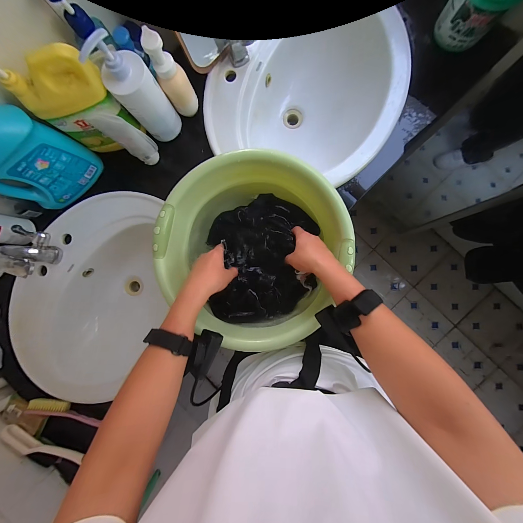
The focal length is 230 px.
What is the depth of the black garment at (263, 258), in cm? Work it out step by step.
Edges: (261, 194), (261, 322)
True size ≈ 26.7 cm
Apparent size = 322 - 194 = 128 px
Distance = focal length · true size / apparent size = 230 · 26.7 / 128 = 48.0 cm
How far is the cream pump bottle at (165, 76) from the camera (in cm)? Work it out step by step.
Edges: (141, 26), (195, 114)
True size ≈ 21.6 cm
Apparent size = √((195 - 141)² + (114 - 26)²) = 103 px
Distance = focal length · true size / apparent size = 230 · 21.6 / 103 = 48.2 cm
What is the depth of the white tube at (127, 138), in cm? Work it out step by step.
Edges: (93, 113), (158, 162)
True size ≈ 17.9 cm
Apparent size = √((158 - 93)² + (162 - 113)²) = 81 px
Distance = focal length · true size / apparent size = 230 · 17.9 / 81 = 50.8 cm
